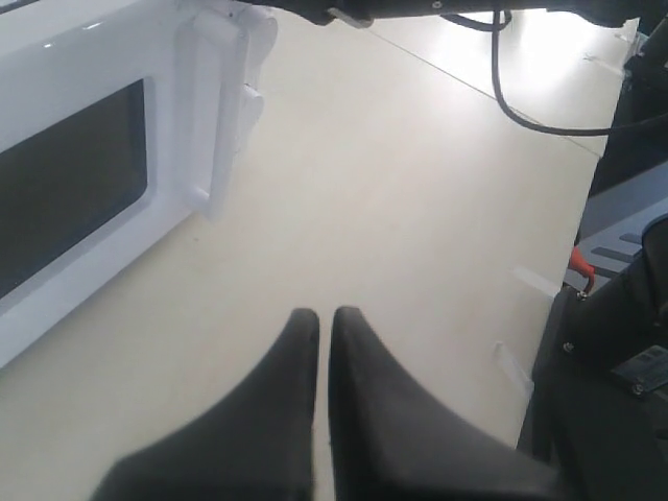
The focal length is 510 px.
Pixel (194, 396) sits 420 millimetres from the camera.
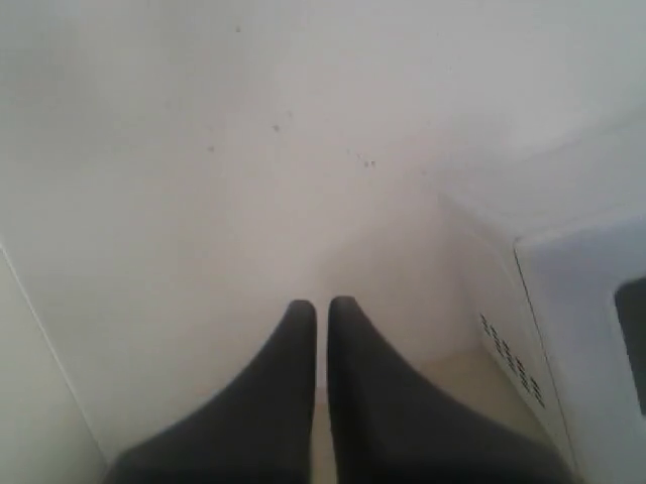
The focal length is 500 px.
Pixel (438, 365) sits 700 millimetres from the camera.
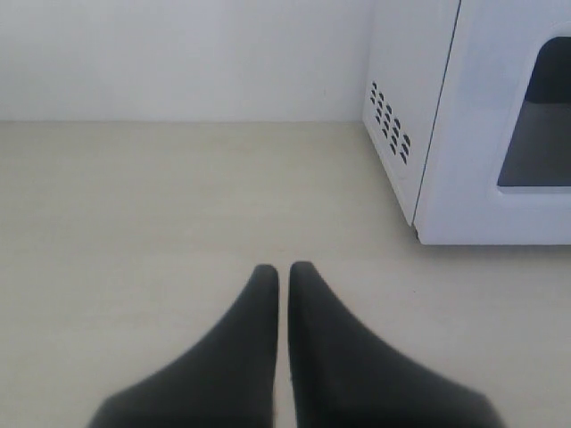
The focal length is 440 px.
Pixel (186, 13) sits 584 millimetres from the camera.
